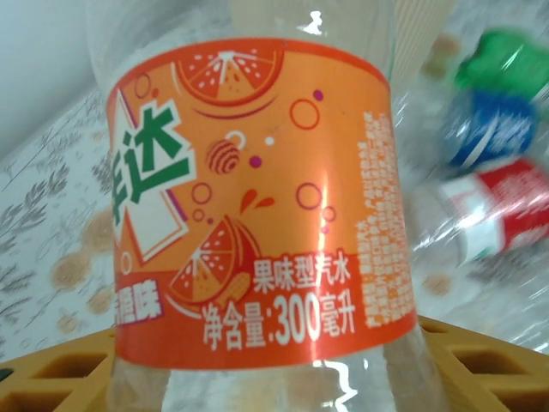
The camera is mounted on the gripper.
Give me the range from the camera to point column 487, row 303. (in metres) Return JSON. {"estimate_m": 0.236}
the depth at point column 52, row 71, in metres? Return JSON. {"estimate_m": 0.354}
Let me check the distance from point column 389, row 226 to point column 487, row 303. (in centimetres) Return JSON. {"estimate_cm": 22.8}
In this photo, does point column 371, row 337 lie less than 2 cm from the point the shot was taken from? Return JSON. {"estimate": false}
